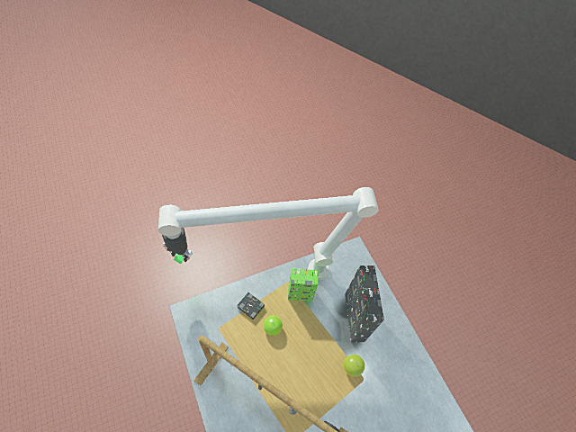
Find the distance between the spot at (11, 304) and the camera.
7.2 ft
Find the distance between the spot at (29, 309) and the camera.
7.2 ft
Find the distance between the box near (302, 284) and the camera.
4.8 ft
